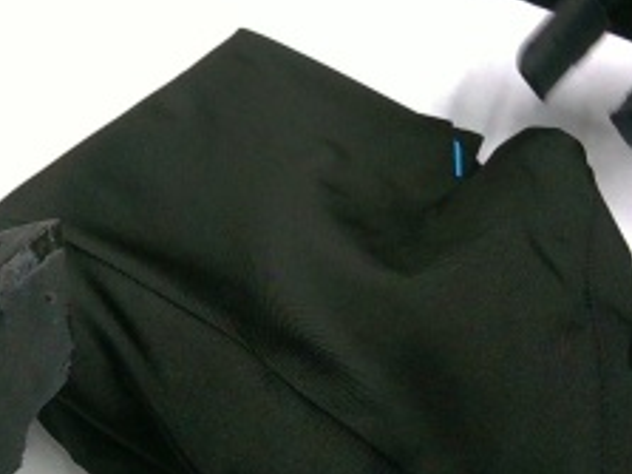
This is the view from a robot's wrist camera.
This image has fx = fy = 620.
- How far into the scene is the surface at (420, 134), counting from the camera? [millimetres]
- 256 mm, roughly.
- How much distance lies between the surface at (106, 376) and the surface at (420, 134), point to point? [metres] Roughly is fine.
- 0.16 m
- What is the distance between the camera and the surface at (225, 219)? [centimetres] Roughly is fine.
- Depth: 19 cm.
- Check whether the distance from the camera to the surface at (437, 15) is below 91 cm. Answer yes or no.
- Yes
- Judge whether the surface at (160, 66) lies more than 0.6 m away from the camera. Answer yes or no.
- No
